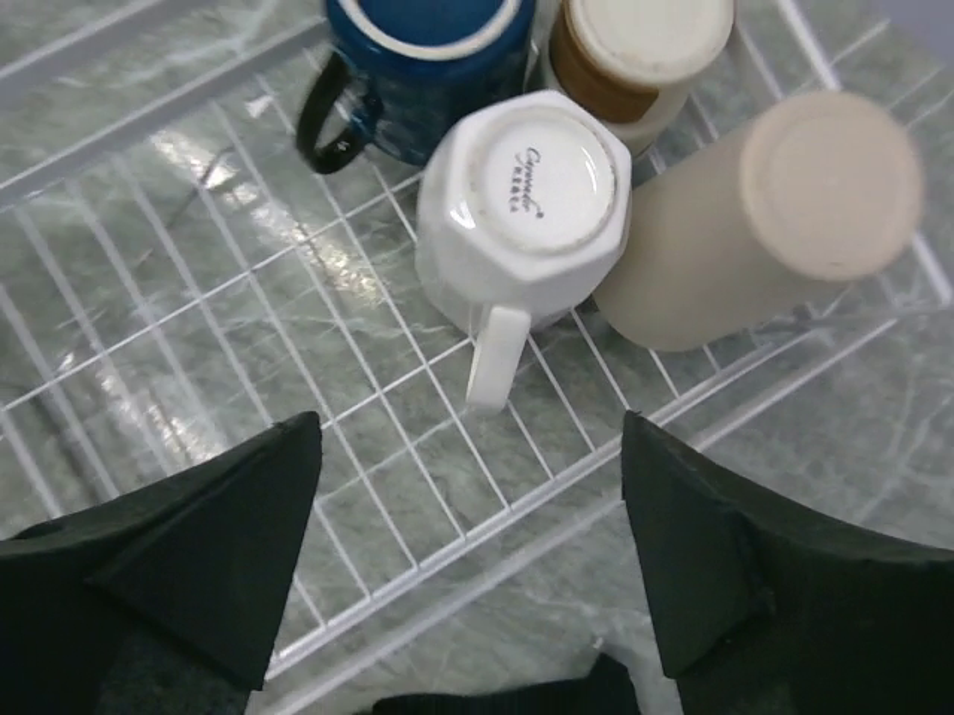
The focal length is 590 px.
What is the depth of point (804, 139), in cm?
17.4
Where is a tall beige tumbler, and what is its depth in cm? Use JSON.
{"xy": [799, 204], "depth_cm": 17.2}
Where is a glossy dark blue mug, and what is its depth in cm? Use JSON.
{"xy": [425, 63], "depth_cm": 21.0}
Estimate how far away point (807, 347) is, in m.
0.36
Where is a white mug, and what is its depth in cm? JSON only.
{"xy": [525, 185], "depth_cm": 18.2}
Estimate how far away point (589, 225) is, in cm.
18.3
